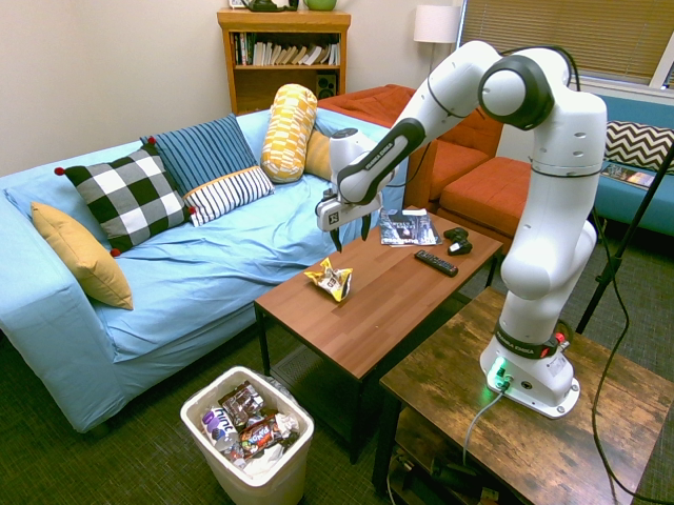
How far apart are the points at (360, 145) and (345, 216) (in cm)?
21.4
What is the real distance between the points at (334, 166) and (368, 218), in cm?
22.1
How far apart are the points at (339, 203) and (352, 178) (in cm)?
18.4
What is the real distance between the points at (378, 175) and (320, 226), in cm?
27.9
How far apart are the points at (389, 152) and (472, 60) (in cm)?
22.4
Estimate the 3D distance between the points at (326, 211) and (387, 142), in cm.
29.9
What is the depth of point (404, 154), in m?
0.844
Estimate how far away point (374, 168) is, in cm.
88.8
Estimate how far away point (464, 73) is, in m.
0.728
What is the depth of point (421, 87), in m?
0.808
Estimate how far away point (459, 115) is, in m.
0.794
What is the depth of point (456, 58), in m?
0.734
